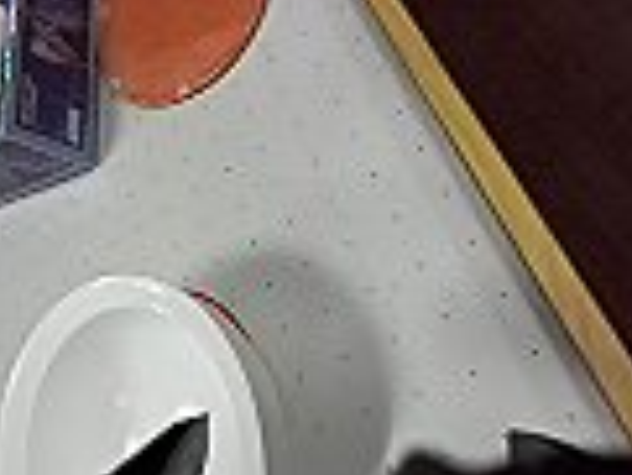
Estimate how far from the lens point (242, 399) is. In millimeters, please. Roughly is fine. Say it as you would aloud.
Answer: One hundred sixty-seven millimetres.
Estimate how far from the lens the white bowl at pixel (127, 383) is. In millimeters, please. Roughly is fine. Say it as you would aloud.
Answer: Two hundred fifty-five millimetres.
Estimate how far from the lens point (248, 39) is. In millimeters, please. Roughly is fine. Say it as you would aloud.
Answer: Two hundred eighty-six millimetres.
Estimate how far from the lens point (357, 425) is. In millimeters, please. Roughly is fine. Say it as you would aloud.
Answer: Two hundred nineteen millimetres.
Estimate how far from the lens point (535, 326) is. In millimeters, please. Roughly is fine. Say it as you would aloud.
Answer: One hundred ninety-six millimetres.
